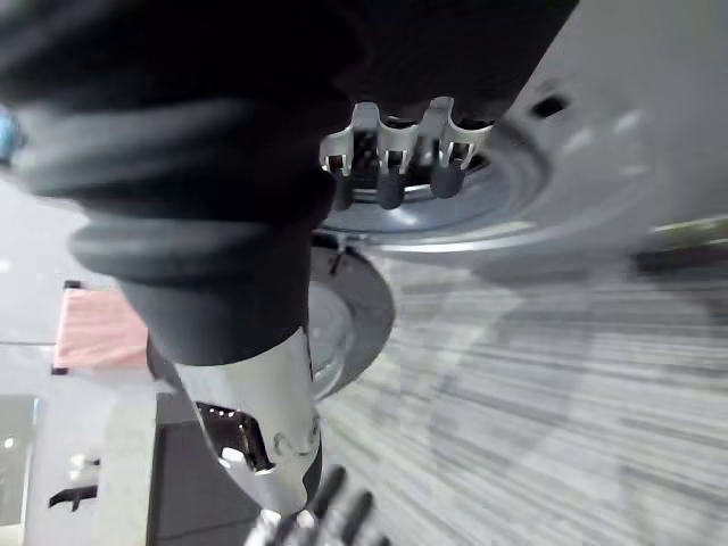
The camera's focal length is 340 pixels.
Which would the camera see as farther away: point column 504, row 247 or point column 391, row 373? Point column 391, row 373.
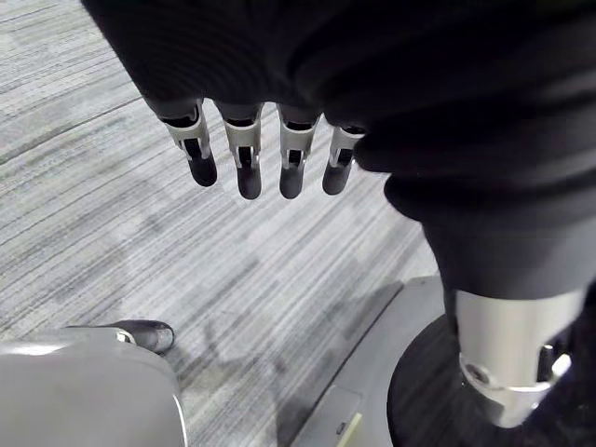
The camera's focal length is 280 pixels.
Which would the camera see as farther away: point column 46, row 280 or point column 164, row 145? Point column 164, row 145.
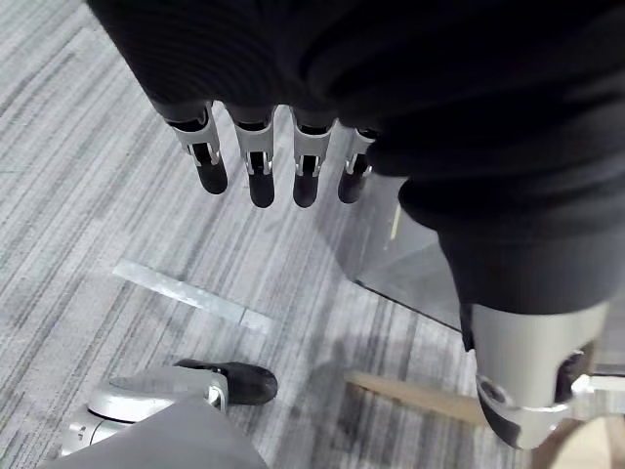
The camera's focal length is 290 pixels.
Which would the camera see as farther away: point column 183, row 448 or point column 241, row 417? Point column 241, row 417.
